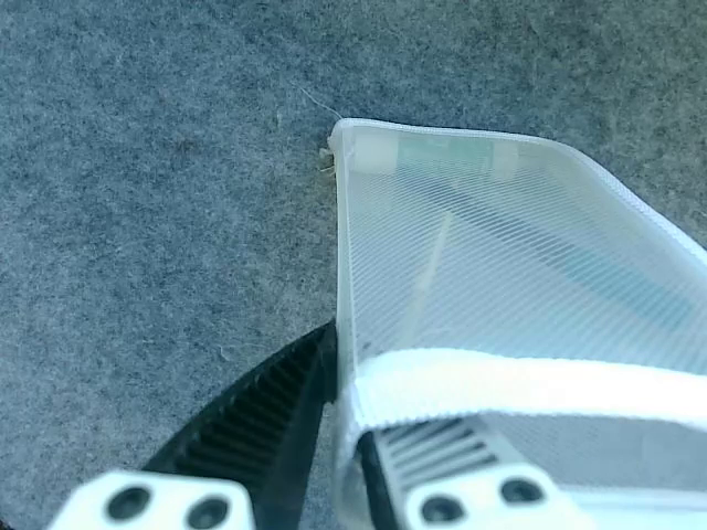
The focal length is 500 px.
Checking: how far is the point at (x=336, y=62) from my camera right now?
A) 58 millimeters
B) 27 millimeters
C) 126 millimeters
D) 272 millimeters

D

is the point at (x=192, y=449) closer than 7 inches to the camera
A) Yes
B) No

A

